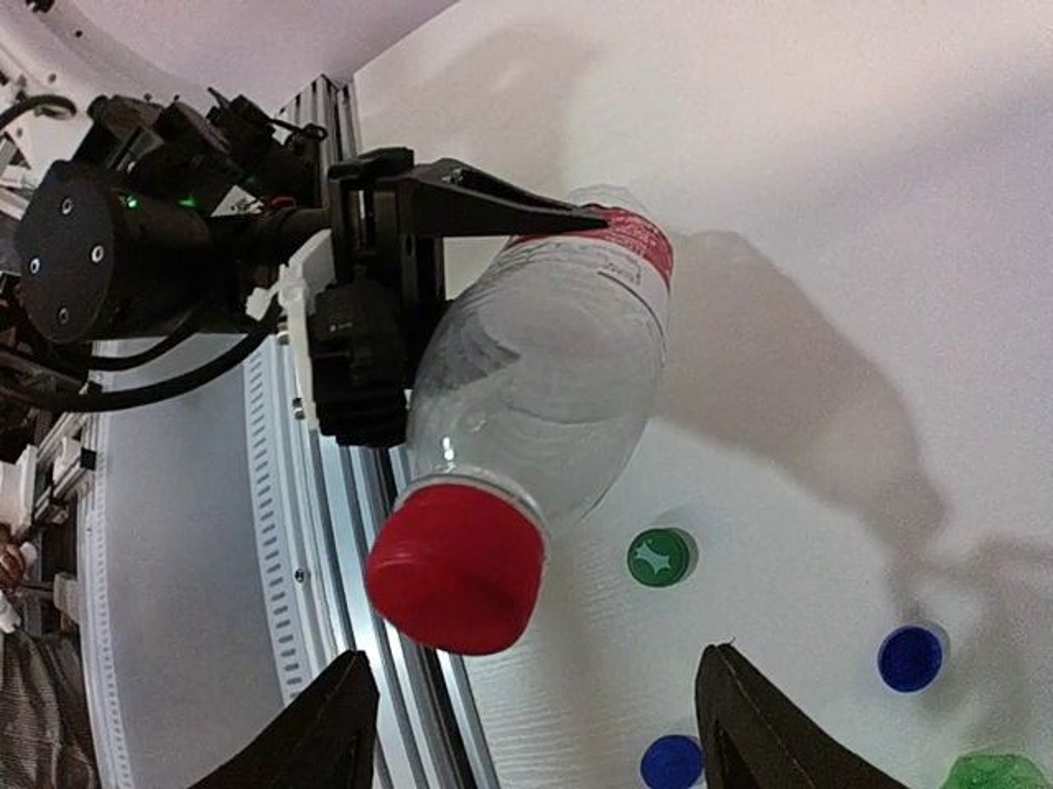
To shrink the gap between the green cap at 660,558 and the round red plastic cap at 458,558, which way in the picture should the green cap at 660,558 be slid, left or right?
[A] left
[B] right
A
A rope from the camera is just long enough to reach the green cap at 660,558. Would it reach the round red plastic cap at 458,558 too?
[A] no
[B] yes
B
